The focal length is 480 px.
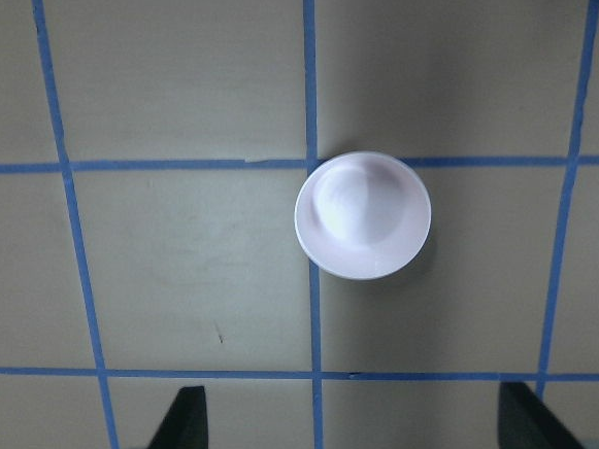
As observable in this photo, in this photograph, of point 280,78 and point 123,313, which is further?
point 123,313

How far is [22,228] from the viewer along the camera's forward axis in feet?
1.615

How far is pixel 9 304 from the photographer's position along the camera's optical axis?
52.1 centimetres

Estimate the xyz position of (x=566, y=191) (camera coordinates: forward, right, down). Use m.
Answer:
(0.442, 0.250, -0.031)

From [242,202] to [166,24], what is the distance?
17.3 cm

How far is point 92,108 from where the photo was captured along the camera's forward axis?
0.451 meters

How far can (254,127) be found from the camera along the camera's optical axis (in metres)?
0.445

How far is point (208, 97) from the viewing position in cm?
43.9

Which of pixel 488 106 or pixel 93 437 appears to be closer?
pixel 488 106

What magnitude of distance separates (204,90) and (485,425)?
0.462 m

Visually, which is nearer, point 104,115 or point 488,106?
point 488,106

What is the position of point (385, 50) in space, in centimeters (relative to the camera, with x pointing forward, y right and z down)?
(41.6, 7.5, -15.2)

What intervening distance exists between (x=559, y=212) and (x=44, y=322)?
1.775ft

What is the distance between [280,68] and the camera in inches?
16.82

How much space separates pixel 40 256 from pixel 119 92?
194 millimetres

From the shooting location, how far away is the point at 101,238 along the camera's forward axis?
49.0cm

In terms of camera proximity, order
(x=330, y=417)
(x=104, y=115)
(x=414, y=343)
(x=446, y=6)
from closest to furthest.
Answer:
1. (x=446, y=6)
2. (x=104, y=115)
3. (x=414, y=343)
4. (x=330, y=417)

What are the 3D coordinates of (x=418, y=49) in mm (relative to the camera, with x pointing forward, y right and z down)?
(414, 103, -152)

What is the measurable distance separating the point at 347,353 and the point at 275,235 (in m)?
0.152

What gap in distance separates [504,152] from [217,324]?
1.098 feet

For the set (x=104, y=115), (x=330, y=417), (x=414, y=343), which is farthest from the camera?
(x=330, y=417)

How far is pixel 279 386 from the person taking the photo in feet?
1.735

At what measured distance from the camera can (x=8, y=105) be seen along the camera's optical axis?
455 millimetres
